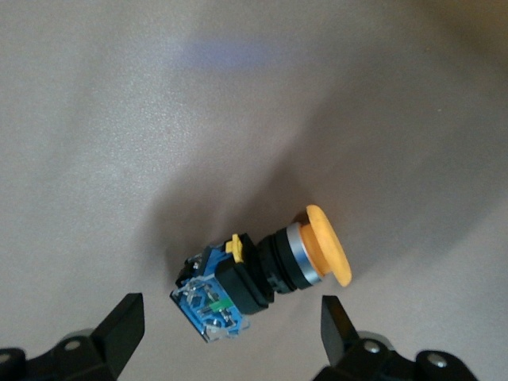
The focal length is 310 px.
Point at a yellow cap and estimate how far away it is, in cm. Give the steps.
Pixel: (327, 255)
Endpoints: (306, 212), (339, 284)
Size in the image = √((339 − 306)² + (284 − 212)²) = 79 px
Real size ≈ 3.4 cm
Distance from the camera = focal length × real size / size in the image = 310 × 3.4 / 79 = 13.3 cm
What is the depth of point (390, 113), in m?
0.14
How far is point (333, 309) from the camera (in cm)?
13.1
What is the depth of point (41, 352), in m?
0.19
